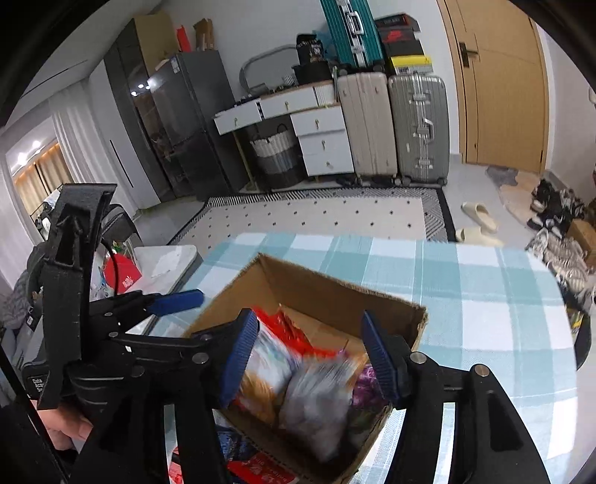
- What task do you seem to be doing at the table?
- Packing or unpacking packets
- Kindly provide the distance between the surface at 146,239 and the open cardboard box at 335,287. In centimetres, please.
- 263.8 cm
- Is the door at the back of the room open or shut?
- Shut
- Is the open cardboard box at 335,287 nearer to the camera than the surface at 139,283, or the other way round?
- the open cardboard box at 335,287
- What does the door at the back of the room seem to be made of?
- It seems to be made of light brown wood.
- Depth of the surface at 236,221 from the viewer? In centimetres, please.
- 182.0 cm
